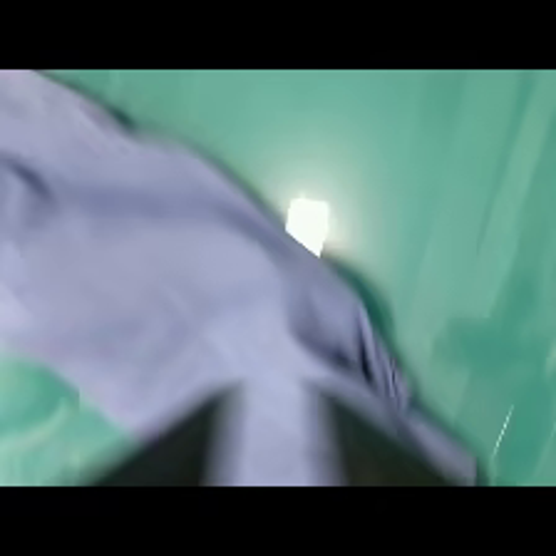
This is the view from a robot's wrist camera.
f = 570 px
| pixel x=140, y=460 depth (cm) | 11.1 |
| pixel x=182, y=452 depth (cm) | 11.6 |
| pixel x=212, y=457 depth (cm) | 11.6 |
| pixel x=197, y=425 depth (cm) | 13.3 |
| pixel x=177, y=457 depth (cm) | 11.4 |
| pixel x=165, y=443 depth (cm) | 12.1 |
